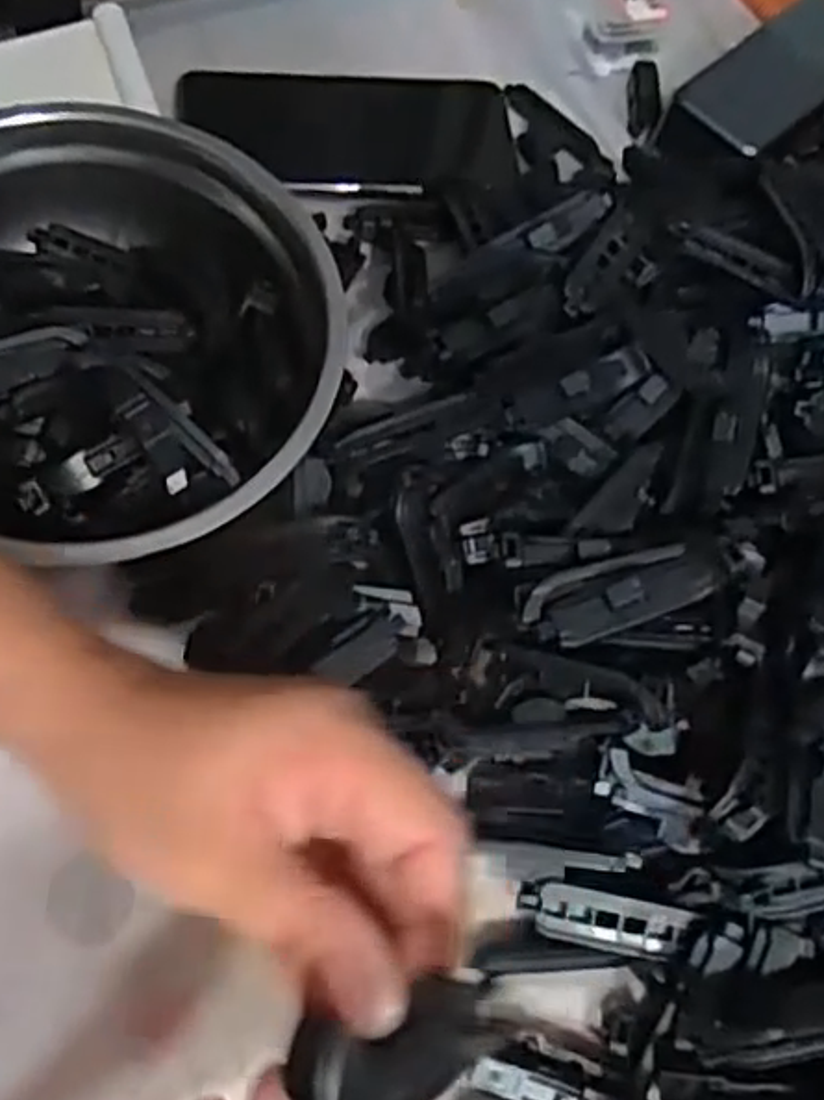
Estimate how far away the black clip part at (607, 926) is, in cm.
36.3
